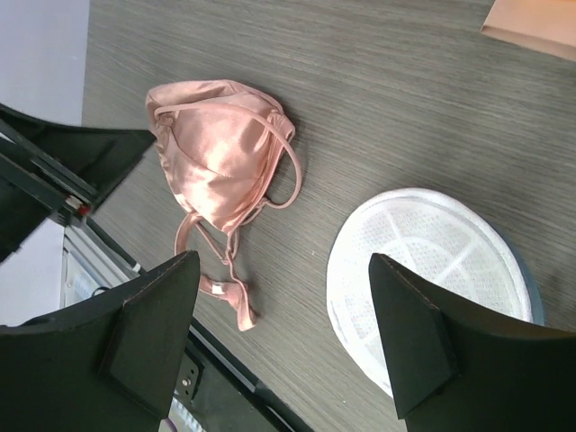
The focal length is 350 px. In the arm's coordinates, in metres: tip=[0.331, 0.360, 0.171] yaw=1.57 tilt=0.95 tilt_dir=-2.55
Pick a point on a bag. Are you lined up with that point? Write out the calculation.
Bag: pixel (536, 24)
Spot straight below the gripper: (399, 222)
Error right in the image ≈ 0.074 m
Error up in the image ≈ 0.114 m
Image right, in the arm's axes = (cos(yaw), sin(yaw)) = (cos(1.57), sin(1.57)) = (0.001, 1.000)
Image up, in the arm's axes = (-sin(yaw), cos(yaw)) = (-1.000, 0.001)
Move = error right · image right + error up · image up = 0.074 · (0.001, 1.000) + 0.114 · (-1.000, 0.001) = (-0.114, 0.074) m
Goal = tip + move = (0.331, 0.360) + (-0.114, 0.074) = (0.217, 0.434) m
Length of the move = √((-0.114)² + 0.074²) = 0.136 m
Lined up (within 0.02 m)? 0.136 ≥ 0.02, so no
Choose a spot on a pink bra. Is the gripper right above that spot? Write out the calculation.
Pink bra: pixel (222, 132)
Spot straight below the gripper: (399, 222)
Error right in the image ≈ -0.159 m
Error up in the image ≈ 0.070 m
Image right, in the arm's axes = (cos(yaw), sin(yaw)) = (cos(1.57), sin(1.57)) = (0.001, 1.000)
Image up, in the arm's axes = (-sin(yaw), cos(yaw)) = (-1.000, 0.001)
Move = error right · image right + error up · image up = -0.159 · (0.001, 1.000) + 0.070 · (-1.000, 0.001) = (-0.070, -0.159) m
Goal = tip + move = (0.331, 0.360) + (-0.070, -0.159) = (0.261, 0.201) m
Length of the move = √((-0.070)² + (-0.159)²) = 0.174 m
Lined up (within 0.02 m)? 0.174 ≥ 0.02, so no
